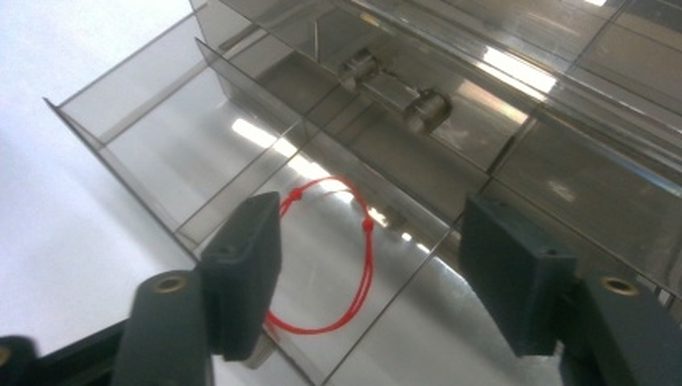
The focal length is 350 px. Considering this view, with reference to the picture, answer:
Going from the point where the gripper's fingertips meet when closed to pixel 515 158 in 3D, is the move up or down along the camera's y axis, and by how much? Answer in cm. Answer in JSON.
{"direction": "up", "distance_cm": 1.8}

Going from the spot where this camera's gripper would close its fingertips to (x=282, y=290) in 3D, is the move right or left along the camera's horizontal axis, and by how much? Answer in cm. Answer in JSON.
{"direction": "left", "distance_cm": 3.6}

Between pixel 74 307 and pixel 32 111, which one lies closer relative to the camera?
pixel 74 307

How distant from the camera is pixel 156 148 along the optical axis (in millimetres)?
199

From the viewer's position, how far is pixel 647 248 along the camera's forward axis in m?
0.087

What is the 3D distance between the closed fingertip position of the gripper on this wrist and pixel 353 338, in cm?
6.8

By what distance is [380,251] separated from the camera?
0.171m

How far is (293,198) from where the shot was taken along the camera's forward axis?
0.184 metres

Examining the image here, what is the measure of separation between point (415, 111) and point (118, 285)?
0.155 meters

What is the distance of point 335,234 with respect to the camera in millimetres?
175

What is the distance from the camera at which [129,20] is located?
253 millimetres

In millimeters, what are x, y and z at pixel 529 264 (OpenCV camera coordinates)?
(38, 14, 70)

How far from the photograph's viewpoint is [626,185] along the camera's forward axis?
8.1 cm

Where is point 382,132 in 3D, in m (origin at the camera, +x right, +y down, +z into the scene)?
(0.024, -0.035, 0.198)

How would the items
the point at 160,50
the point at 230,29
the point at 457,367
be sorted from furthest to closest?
1. the point at 160,50
2. the point at 230,29
3. the point at 457,367

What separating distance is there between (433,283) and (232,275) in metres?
0.120

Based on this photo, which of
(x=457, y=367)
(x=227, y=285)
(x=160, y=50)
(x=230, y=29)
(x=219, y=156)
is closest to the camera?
(x=227, y=285)

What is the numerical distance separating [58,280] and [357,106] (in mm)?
173

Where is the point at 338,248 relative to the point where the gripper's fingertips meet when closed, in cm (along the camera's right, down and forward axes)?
(-0.9, 1.8, 5.9)

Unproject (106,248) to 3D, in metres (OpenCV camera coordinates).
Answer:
(-0.114, 0.027, 0.171)

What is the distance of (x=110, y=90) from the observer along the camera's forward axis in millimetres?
219

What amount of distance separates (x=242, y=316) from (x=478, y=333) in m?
0.123

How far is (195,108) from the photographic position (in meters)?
0.214

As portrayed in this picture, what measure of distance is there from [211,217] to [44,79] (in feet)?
0.522

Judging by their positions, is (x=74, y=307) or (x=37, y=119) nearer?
(x=74, y=307)

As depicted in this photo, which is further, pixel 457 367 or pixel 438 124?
pixel 457 367
